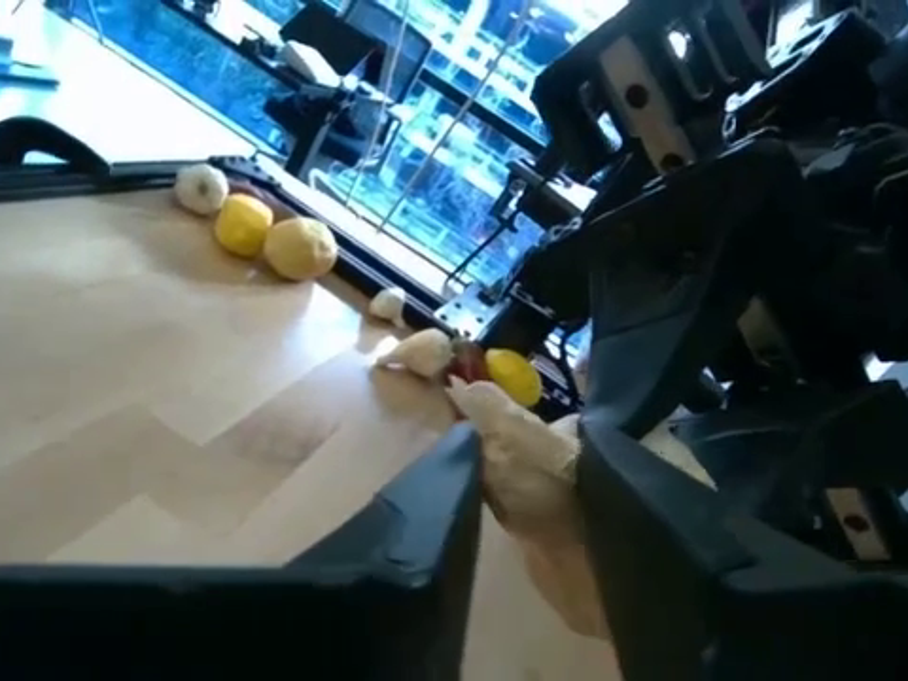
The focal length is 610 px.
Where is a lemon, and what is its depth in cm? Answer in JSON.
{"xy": [246, 216], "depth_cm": 54.8}
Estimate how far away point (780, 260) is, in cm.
14.4
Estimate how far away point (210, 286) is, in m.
0.491
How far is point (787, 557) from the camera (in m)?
0.062
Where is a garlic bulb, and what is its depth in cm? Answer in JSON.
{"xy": [201, 188], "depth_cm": 56.2}
